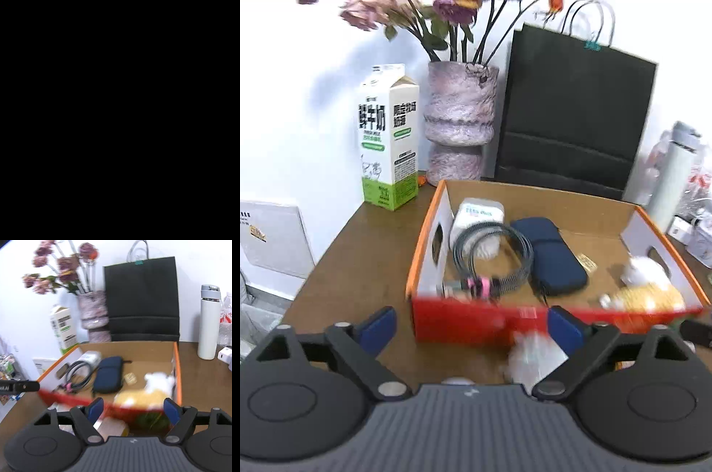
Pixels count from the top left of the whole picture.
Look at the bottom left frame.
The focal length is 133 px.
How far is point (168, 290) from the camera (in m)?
0.334
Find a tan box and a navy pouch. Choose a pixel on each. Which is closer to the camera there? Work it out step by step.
Tan box: pixel (112, 427), depth ≈ 19.7 cm
Navy pouch: pixel (110, 374), depth ≈ 32.0 cm
Comparison: 19.7 < 32.0
Closer: tan box
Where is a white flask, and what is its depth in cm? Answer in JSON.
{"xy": [209, 325], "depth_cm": 32.2}
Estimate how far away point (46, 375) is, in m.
0.293
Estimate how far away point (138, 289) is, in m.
0.367
